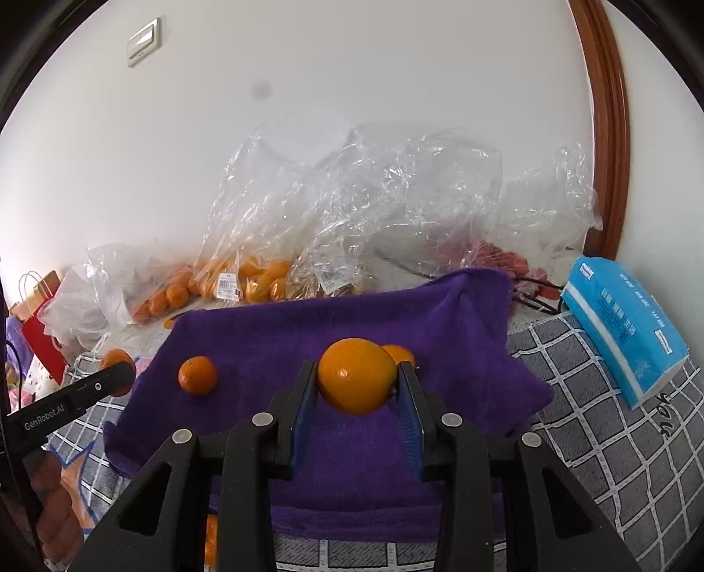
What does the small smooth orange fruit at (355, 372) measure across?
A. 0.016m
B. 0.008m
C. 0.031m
C
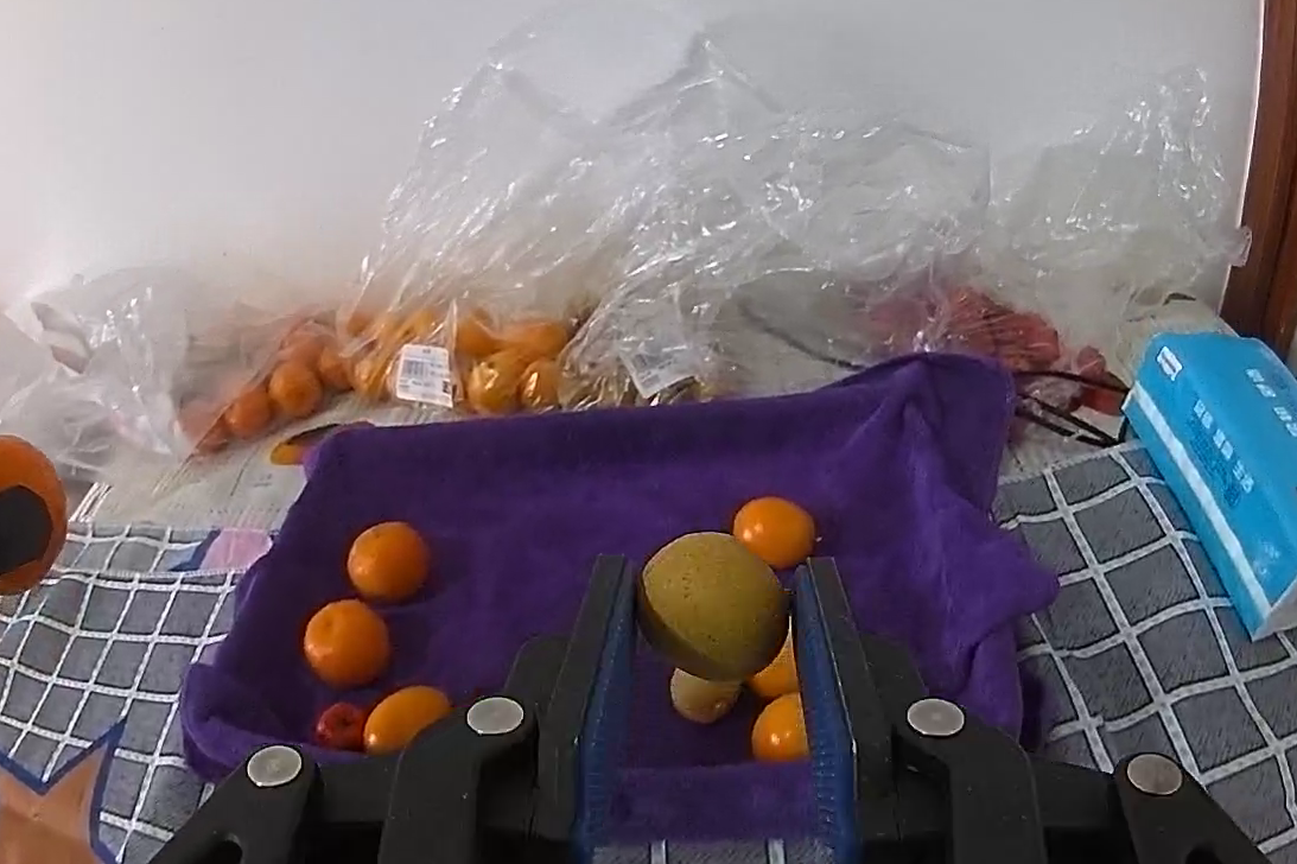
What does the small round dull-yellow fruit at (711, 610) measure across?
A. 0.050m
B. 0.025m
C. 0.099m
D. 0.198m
B
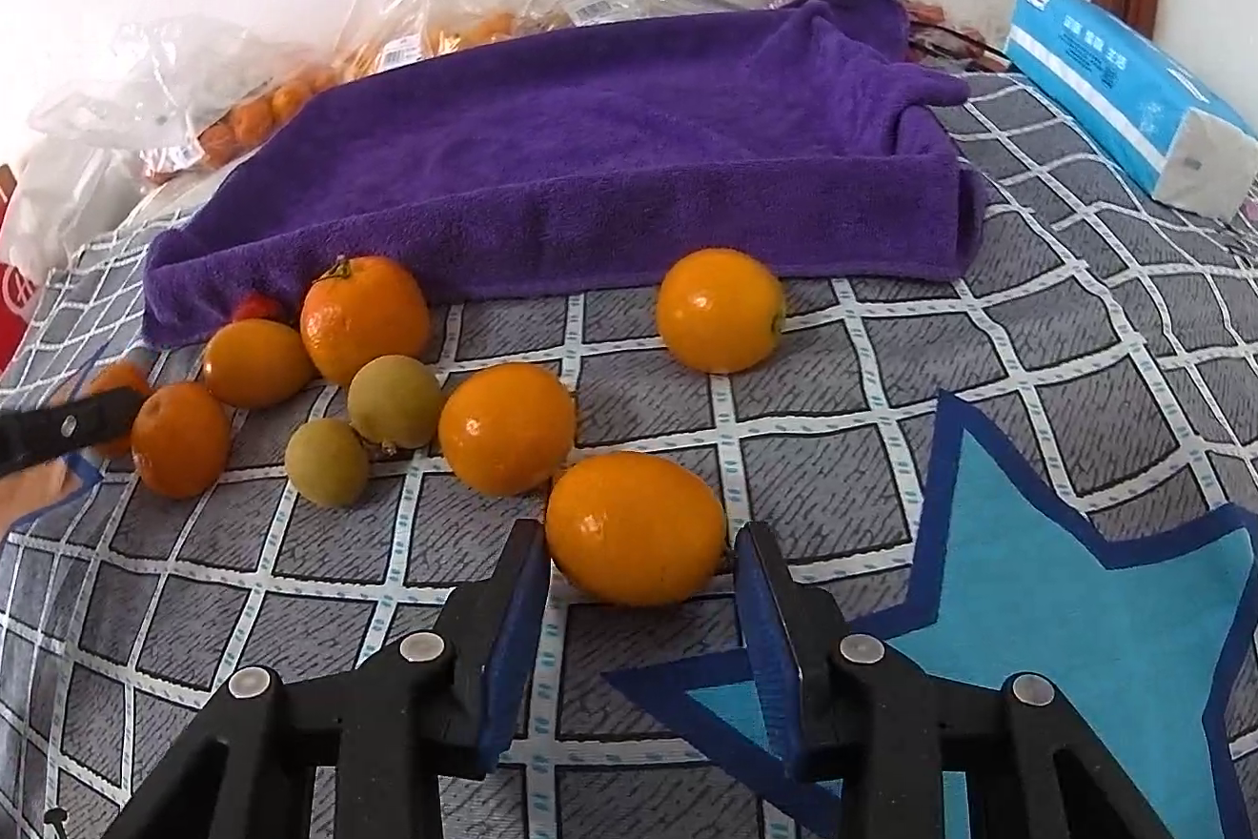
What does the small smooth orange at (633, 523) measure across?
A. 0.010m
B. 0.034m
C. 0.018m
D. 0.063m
B
